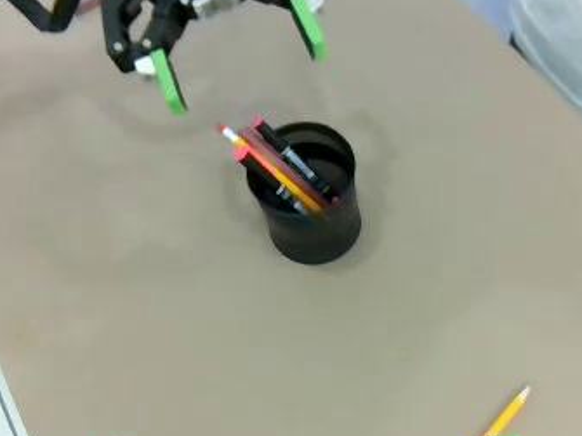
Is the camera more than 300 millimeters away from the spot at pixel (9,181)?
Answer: Yes
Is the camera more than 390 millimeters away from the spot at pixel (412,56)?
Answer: Yes
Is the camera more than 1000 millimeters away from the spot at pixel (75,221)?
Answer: No
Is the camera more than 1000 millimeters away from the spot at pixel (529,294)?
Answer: No
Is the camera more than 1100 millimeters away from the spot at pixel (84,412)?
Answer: No
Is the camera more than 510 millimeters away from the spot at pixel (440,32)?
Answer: Yes
